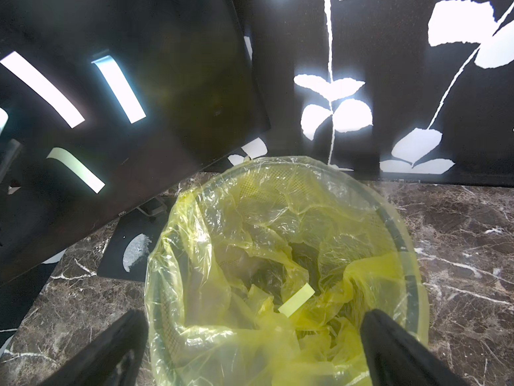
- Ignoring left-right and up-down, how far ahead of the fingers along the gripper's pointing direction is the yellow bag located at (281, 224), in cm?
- 23.2 cm.
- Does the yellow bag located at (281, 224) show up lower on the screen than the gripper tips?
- No.
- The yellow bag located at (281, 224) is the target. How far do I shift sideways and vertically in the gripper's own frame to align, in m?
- 0.046 m to the right / 0.110 m down.
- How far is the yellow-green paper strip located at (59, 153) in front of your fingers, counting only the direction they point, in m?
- 0.216 m.
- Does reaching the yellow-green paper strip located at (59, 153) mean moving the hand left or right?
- Left.
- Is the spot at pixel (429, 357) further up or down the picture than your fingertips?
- Down.
